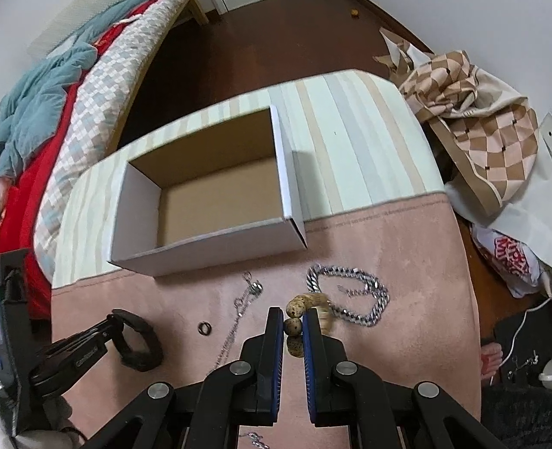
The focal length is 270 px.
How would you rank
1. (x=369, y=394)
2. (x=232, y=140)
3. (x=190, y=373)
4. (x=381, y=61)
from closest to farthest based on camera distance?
(x=369, y=394) → (x=190, y=373) → (x=232, y=140) → (x=381, y=61)

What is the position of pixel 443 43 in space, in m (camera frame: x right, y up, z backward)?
(0.616, 0.719, -0.689)

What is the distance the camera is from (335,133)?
10.93 inches

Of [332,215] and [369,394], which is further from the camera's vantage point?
[332,215]

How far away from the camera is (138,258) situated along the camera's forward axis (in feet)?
0.69

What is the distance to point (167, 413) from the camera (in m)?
0.05

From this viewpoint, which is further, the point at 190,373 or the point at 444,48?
the point at 444,48

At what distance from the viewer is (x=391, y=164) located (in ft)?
0.81

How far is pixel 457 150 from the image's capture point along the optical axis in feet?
1.50

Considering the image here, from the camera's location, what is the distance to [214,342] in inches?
8.92

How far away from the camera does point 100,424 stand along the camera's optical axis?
0.22 meters

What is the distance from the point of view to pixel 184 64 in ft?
4.40

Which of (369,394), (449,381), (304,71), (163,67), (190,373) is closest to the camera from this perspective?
(369,394)

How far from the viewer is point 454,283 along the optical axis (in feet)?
0.62

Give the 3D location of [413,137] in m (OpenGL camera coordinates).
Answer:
(0.146, 0.097, -0.250)

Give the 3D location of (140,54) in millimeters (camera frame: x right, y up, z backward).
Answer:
(-469, 591, -684)

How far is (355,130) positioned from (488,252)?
47.2 centimetres

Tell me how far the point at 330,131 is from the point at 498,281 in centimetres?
61.8

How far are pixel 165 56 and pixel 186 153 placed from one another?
1820mm

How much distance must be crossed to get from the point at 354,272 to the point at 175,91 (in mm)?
1401

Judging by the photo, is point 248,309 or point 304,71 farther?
point 304,71

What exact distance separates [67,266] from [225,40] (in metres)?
1.57

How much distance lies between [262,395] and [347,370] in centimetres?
2.6
